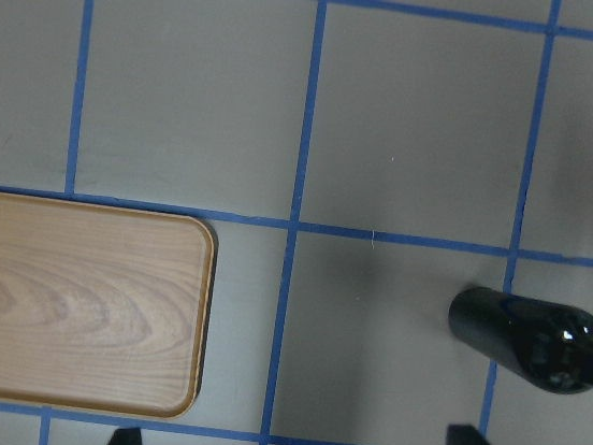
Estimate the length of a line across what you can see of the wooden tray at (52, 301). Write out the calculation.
Real size ~ 22.3 cm
Edge pixels: (48, 403), (73, 202)
Apparent size = sqrt((73 - 48)**2 + (403 - 202)**2) = 203 px
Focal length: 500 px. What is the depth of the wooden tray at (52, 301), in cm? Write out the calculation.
Distance from the camera = focal length * real size / apparent size = 500 * 22.3 / 203 = 54.9 cm
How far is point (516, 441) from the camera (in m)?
0.559
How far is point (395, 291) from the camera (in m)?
0.545
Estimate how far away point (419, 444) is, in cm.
55.7
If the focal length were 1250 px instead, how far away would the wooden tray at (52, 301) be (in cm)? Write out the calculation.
Distance from the camera = focal length * real size / apparent size = 1250 * 22.3 / 203 = 137.3 cm
